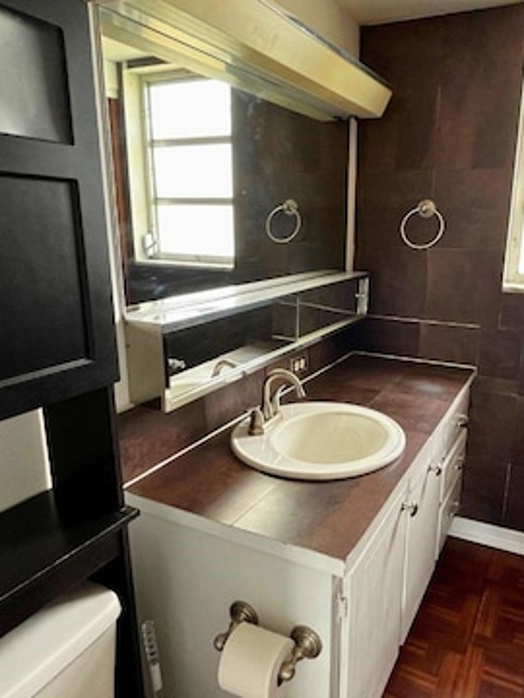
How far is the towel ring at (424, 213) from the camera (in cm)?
212.8
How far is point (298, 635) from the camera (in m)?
1.070
